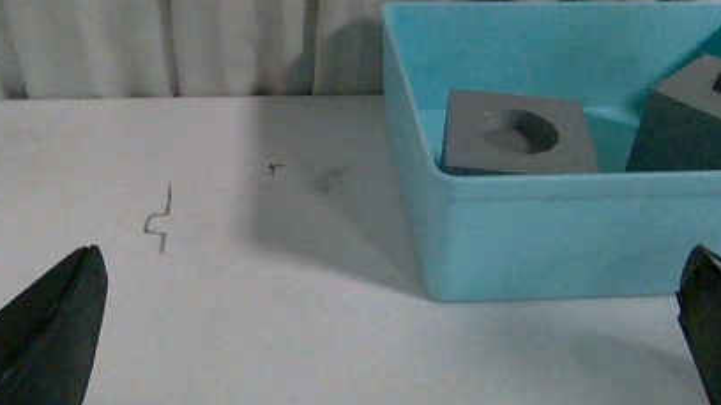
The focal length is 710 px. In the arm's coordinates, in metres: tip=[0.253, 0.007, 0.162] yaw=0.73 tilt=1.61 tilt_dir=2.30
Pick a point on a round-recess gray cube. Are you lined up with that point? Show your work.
Round-recess gray cube: pixel (518, 137)
Going straight down, the gripper lands: below the picture
Offset right in the picture: about 0.134 m
Offset up in the picture: about 0.322 m
Picture right, in the arm's axes = (cos(yaw), sin(yaw)) = (cos(0.73), sin(0.73)) = (0.745, 0.667)
Picture up, in the arm's axes = (-sin(yaw), cos(yaw)) = (-0.667, 0.745)
Move = offset right * picture right + offset up * picture up = 0.134 * (0.745, 0.667) + 0.322 * (-0.667, 0.745) = (-0.115, 0.329) m
Target = tip + move = (0.253, 0.007) + (-0.115, 0.329) = (0.138, 0.336) m
Length of the move = sqrt((-0.115)^2 + 0.329^2) = 0.349 m
Lined up (within 0.02 m)? 0.349 >= 0.02, so no
